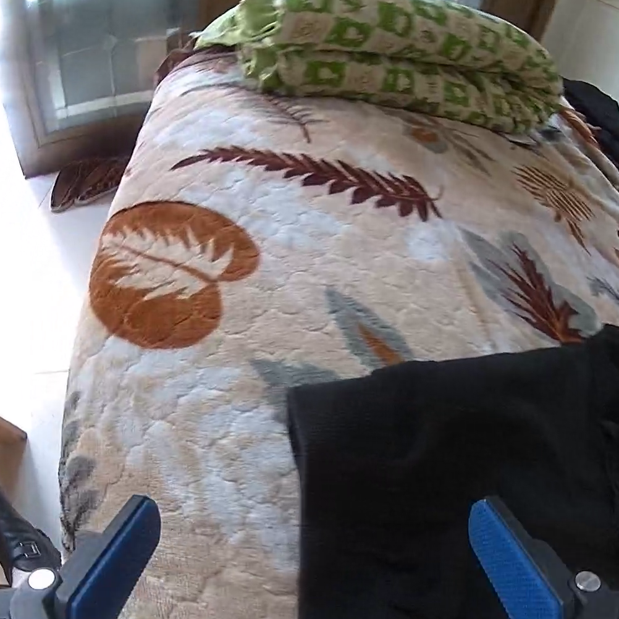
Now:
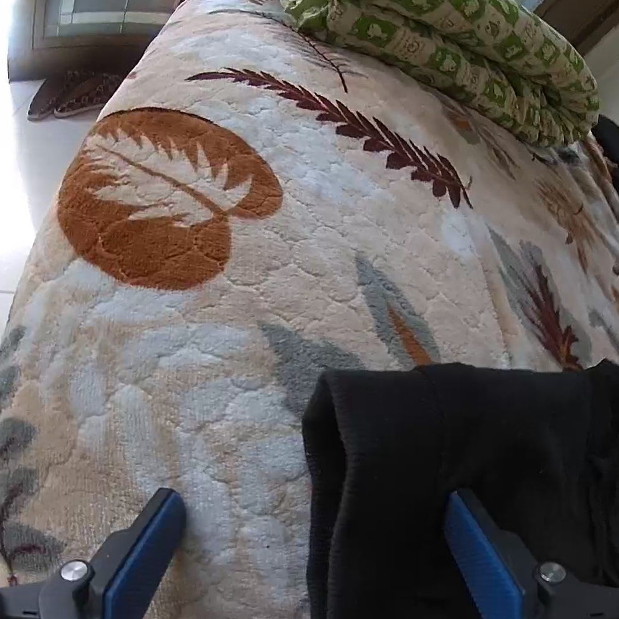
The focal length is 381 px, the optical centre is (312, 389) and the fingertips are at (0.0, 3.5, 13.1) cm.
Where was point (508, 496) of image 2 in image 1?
[494, 470]
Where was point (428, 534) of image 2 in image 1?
[390, 504]
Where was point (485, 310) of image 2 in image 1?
[461, 307]
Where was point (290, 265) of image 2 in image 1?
[270, 311]
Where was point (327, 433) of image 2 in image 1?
[294, 435]
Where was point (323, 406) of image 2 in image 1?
[289, 415]
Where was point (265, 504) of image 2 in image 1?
[265, 494]
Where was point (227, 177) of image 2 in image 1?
[213, 250]
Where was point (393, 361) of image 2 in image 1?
[367, 369]
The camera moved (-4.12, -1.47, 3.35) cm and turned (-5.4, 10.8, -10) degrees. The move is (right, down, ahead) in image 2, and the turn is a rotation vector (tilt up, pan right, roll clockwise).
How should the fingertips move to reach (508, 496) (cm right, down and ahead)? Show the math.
Match in image 1: (494, 470)
Lens distortion: too large to triangulate
Estimated depth ≈ 13.8 cm
Right of the camera ≈ 8.1 cm
Down from the camera ≈ 4.4 cm
From the fingertips = (right, down, depth) - fingertips = (8.1, 4.4, 13.8) - (0.0, 3.5, 13.1) = (8.1, 0.9, 0.7) cm
Between the fingers? no
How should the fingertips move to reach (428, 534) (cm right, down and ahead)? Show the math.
Match in image 1: (390, 504)
Lens distortion: large, but it mostly cancels out here
With the camera's turn undone = (390, 504) rotated by (5.4, -10.8, 10) degrees = (299, 470)
Shift in x = 299 - 428 = -129 px
Pixels from centre = 299 - 312 = -13 px
Depth = (focal length · move right - pixels from centre · move ahead) / shift = (381 · (-4.12) - (-13) · 3.35) / (-129) = (-1569.72 - (-43.55)) / (-129) = -1526.17 / (-129) = 11.8 cm
Right of the camera ≈ 3.9 cm
Down from the camera ≈ 4.9 cm
From the fingertips = (right, down, depth) - fingertips = (3.9, 4.9, 11.8) - (0.0, 3.5, 13.1) = (3.9, 1.4, -1.3) cm
Between the fingers? maybe
